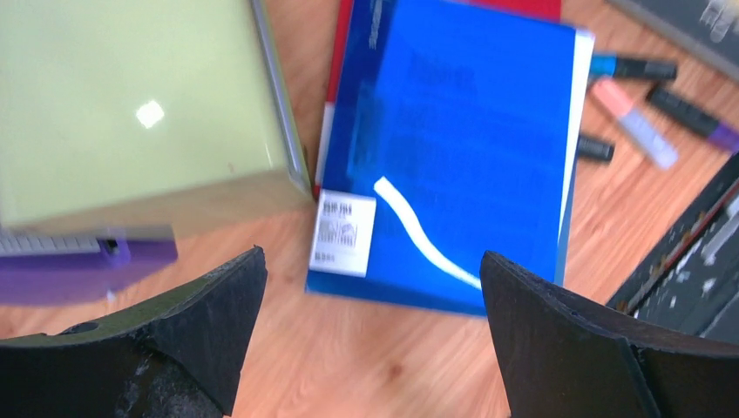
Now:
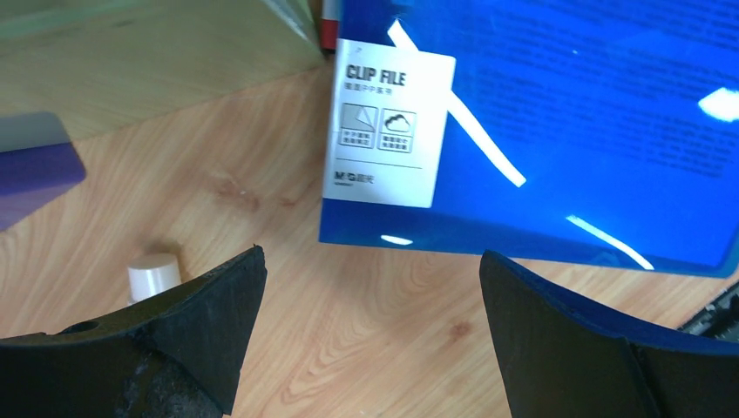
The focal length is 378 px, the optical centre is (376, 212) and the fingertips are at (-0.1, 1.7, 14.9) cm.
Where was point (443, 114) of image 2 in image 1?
[371, 227]
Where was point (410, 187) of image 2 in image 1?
[354, 265]
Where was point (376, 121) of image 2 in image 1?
[337, 229]
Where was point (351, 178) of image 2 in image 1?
[323, 258]
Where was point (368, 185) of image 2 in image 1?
[332, 263]
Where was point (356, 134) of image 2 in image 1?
[327, 236]
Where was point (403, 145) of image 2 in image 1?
[351, 243]
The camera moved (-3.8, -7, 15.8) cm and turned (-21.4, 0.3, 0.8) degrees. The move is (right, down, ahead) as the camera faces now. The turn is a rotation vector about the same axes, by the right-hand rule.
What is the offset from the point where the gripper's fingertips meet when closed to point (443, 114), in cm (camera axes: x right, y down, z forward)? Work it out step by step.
Match in image 1: (371, 227)
Lens distortion: small
With the camera's turn undone = (371, 227) rotated by (21.4, -0.3, -0.8) degrees = (368, 81)
Disparity in x = 368 − 443 = -75 px
Pixels from centre = 368 − 376 = -8 px
Depth = (focal length × move right − pixels from centre × move ahead) / disparity = (378 × (-3.8) − (-8) × 15.8) / (-75) = (-1436.4 − (-126.4)) / (-75) = -1310 / (-75) = 17.5 cm
Right of the camera = (x − centre x) × depth / focal length = (443 − 376) × 17.5 / 378 = 3.1 cm
Down from the camera = (y − centre y) × depth / focal length = (114 − 212) × 17.5 / 378 = -4.5 cm
From the fingertips = (right, down, depth) − fingertips = (3.1, -4.5, 17.5) − (-0.1, 1.7, 14.9) = (3.2, -6.2, 2.6) cm
Between the fingers? no
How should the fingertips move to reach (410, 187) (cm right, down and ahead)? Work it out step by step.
Match in image 1: (354, 265)
Lens distortion: small
With the camera's turn undone = (354, 265) rotated by (21.4, -0.3, -0.8) degrees = (351, 122)
Disparity in y = 122 − 187 = -65 px
Pixels from centre = 122 − 212 = -90 px
Depth = (focal length × move down − pixels from centre × move ahead) / disparity = (378 × (-7) − (-90) × 15.8) / (-65) = (-2646 − (-1422)) / (-65) = -1224 / (-65) = 18.8 cm
Right of the camera = (x − centre x) × depth / focal length = (410 − 376) × 18.8 / 378 = 1.7 cm
Down from the camera = (y − centre y) × depth / focal length = (187 − 212) × 18.8 / 378 = -1.2 cm
From the fingertips = (right, down, depth) − fingertips = (1.7, -1.2, 18.8) − (-0.1, 1.7, 14.9) = (1.8, -2.9, 3.9) cm
Between the fingers? no
